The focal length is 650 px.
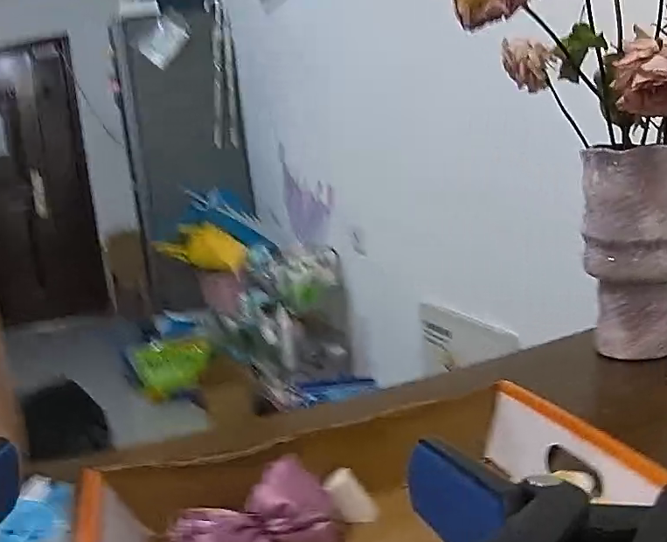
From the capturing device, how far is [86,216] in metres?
4.432

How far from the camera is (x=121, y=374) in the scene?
10.647 feet

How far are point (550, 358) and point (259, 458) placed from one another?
1.400 ft

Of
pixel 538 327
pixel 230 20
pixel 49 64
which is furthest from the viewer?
pixel 49 64

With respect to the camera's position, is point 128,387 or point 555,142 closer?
point 555,142

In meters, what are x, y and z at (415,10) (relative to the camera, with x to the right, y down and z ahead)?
(0.207, -0.598, 1.429)

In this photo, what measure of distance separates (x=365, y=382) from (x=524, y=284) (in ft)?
2.985

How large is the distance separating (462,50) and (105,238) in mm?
3726

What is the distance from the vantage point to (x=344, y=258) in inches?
85.14

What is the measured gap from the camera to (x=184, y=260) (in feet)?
9.119

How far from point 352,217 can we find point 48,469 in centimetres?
155.8

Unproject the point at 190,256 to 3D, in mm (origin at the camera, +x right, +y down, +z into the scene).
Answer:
(-610, -63, 2744)

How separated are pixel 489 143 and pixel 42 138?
151.50 inches

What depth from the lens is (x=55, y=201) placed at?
170.69 inches

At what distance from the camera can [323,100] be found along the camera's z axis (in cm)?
208.7

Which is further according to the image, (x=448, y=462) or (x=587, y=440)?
(x=587, y=440)

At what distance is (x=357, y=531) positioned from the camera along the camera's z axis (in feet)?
1.455

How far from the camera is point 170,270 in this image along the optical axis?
9.953 ft

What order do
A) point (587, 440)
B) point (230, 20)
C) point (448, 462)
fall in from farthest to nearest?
point (230, 20) → point (587, 440) → point (448, 462)

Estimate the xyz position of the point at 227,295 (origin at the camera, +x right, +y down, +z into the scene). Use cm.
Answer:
(-44.0, 10.0, 270.1)

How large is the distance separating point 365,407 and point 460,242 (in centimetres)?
87.9

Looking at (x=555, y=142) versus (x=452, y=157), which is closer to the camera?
(x=555, y=142)

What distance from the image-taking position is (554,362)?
726 millimetres
